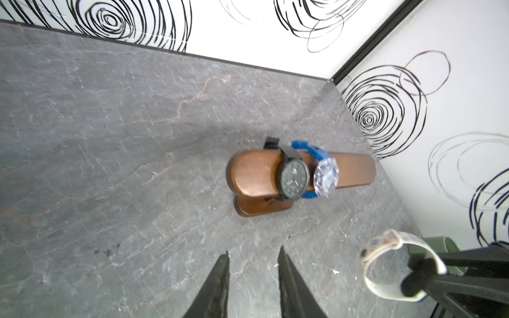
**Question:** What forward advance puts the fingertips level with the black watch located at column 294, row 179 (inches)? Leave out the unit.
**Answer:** 3.9

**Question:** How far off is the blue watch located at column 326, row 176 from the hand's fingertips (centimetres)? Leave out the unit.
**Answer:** 14.1

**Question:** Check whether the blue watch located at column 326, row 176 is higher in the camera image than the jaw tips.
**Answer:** yes

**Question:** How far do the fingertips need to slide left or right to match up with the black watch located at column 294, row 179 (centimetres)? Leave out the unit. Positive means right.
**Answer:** +4.4

